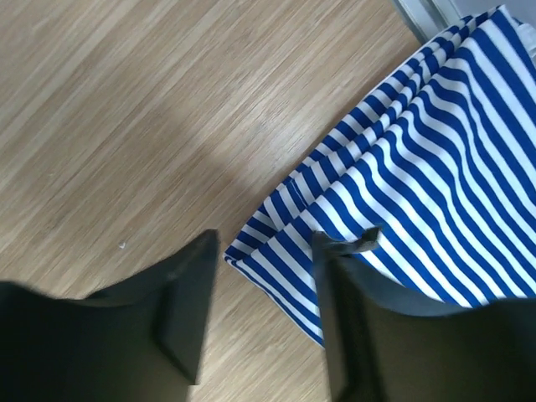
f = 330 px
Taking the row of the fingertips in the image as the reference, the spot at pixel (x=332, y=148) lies above it.
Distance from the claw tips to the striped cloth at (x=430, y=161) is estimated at 9.2 centimetres.
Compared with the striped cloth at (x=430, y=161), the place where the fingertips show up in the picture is lower.
